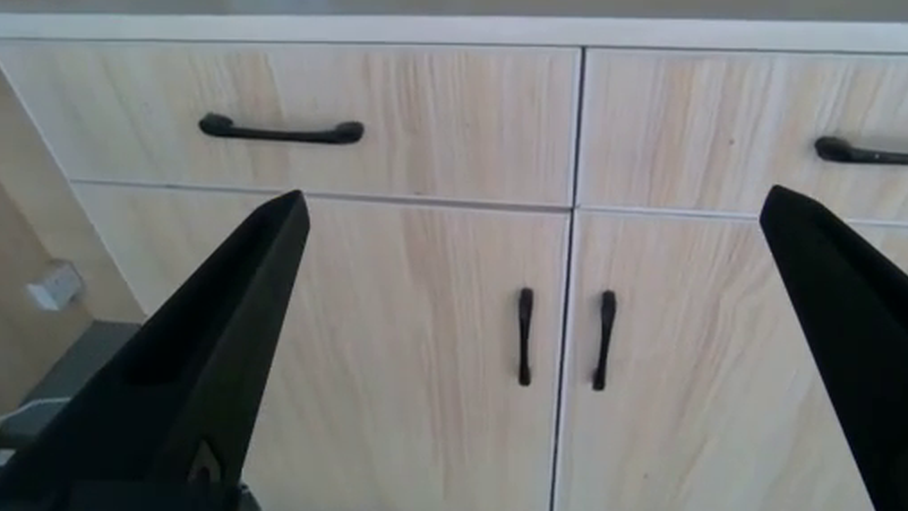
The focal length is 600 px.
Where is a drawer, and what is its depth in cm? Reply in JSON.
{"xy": [466, 112], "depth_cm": 43.2}
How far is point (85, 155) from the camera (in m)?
0.497
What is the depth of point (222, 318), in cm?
8.3
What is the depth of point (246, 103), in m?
0.444
